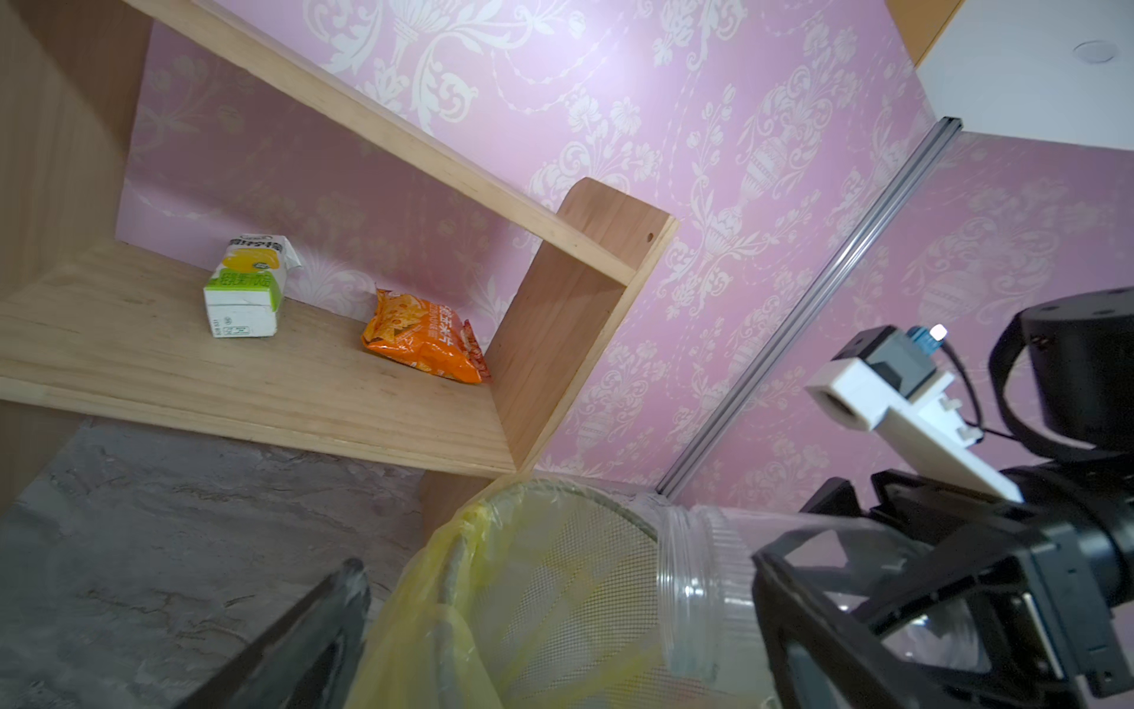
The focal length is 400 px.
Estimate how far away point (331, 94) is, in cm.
21.3
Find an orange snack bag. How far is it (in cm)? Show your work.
Location: (415, 331)
Endpoints: (371, 319), (482, 353)
Apparent span = √((482 - 371)² + (353 - 319)²) = 116 px
Physical span ≈ 13.6 cm
Depth = focal length · physical span / apparent span = 400 · 13.6 / 116 = 46.9 cm
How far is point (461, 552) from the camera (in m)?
0.218
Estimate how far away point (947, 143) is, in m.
0.779
